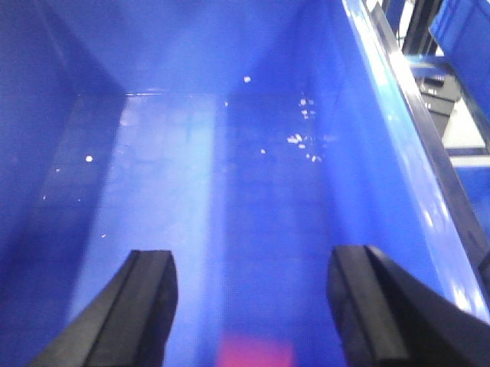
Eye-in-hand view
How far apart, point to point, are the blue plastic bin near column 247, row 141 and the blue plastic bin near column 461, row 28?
Approximately 66.9 cm.

